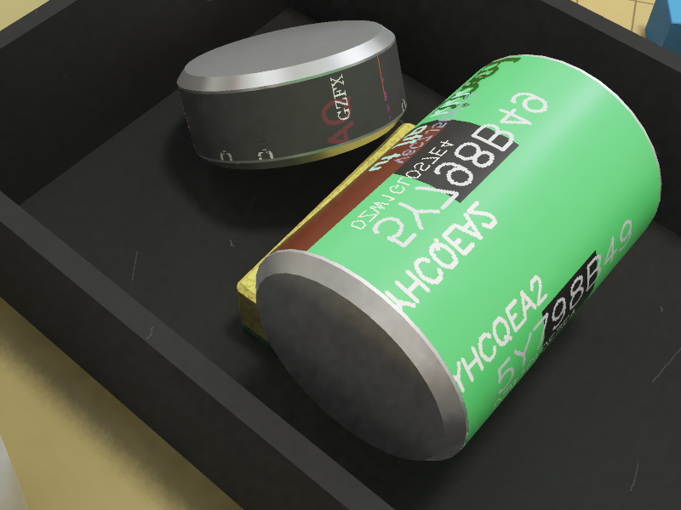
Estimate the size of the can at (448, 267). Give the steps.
True size ≈ 12.6 cm
Edge pixels: (315, 401), (619, 97)
Size in pixels = sqrt((619 - 315)^2 + (401 - 97)^2) = 430 px
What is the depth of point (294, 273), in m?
0.24
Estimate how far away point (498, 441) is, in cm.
31.7
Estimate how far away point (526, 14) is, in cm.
35.0
